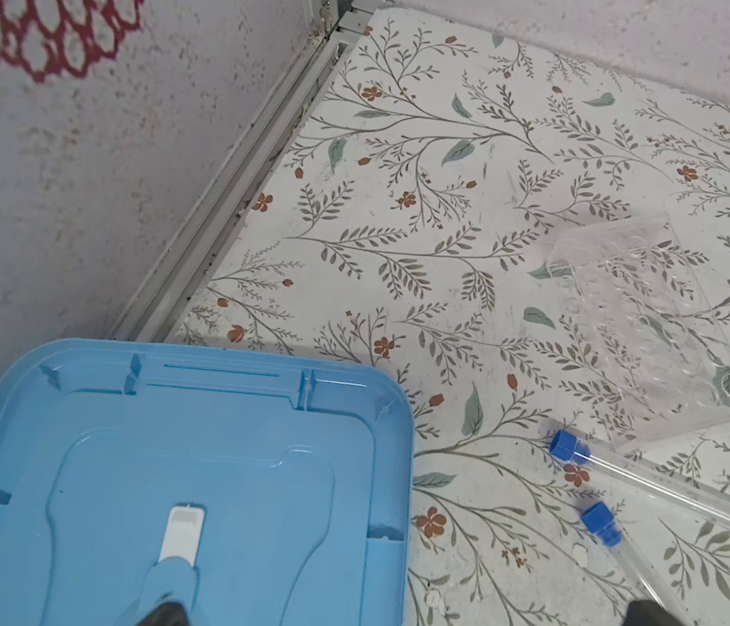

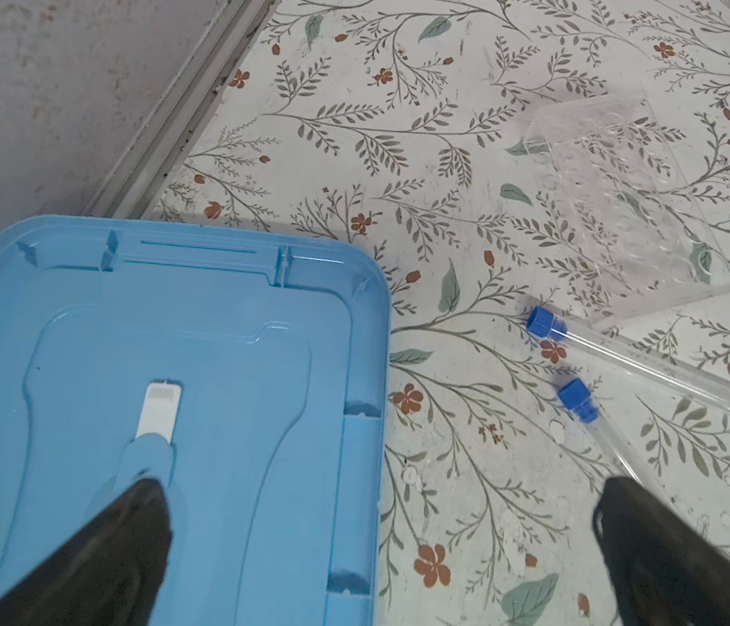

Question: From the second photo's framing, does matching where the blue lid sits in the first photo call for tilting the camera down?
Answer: no

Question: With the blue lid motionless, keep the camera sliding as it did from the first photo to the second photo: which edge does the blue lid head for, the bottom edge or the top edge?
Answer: the top edge

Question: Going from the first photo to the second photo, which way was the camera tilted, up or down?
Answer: down

